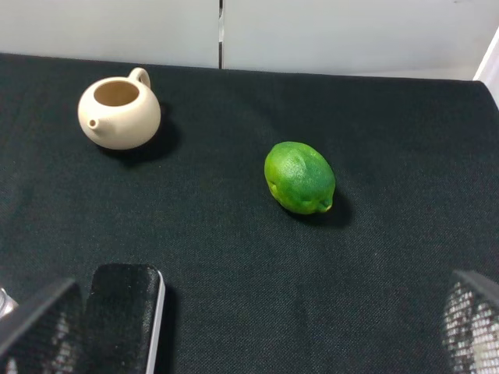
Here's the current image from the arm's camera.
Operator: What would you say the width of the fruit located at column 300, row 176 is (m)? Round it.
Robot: 0.07m wide.
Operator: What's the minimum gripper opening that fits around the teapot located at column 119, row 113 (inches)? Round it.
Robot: I'd put it at 3in.
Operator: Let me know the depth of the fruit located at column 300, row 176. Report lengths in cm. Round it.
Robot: I'd estimate 45cm.
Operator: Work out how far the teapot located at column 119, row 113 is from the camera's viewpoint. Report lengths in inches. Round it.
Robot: Looks like 19in.
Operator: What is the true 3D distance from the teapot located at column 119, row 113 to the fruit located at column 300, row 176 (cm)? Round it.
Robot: ~19cm
